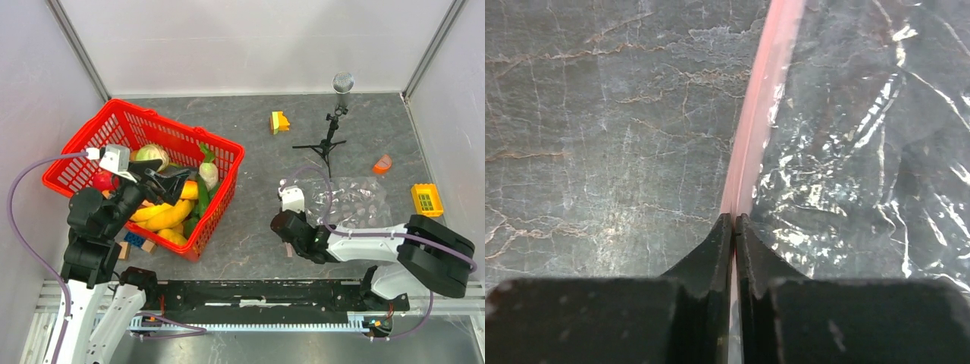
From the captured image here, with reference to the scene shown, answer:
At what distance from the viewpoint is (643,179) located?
6.36 inches

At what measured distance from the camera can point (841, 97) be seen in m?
0.161

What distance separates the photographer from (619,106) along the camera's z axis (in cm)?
16.2

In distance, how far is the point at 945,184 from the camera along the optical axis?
160mm

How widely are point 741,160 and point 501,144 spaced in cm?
11.7

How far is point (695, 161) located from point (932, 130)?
4.70 inches

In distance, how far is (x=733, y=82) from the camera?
0.531ft

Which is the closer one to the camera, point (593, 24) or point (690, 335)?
point (690, 335)

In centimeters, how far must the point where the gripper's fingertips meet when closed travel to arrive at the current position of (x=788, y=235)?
3.1

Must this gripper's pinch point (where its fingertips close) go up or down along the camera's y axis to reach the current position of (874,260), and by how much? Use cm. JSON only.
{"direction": "down", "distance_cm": 2.2}

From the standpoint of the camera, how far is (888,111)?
0.528 ft

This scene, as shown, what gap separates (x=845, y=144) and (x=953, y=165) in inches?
2.19

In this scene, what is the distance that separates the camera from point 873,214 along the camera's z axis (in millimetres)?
161

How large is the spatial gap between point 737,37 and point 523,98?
4.29 inches

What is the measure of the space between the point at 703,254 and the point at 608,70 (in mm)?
113

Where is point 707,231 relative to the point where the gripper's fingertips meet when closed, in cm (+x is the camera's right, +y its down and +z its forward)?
(-1.3, 0.7, 1.2)

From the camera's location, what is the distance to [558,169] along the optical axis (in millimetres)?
162

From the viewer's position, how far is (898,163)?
16.1 cm

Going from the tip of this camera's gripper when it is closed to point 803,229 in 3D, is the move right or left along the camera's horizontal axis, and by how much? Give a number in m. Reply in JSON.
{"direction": "right", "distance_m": 0.035}

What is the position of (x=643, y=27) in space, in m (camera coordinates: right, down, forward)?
(-0.042, -0.076, 0.162)

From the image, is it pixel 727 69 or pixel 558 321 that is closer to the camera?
pixel 558 321

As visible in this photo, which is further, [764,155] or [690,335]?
[764,155]

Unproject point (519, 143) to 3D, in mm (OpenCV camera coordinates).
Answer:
(-102, -19, 162)

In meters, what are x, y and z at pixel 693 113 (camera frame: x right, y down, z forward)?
(-0.016, -0.034, 0.162)

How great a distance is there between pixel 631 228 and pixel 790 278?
10.3 centimetres
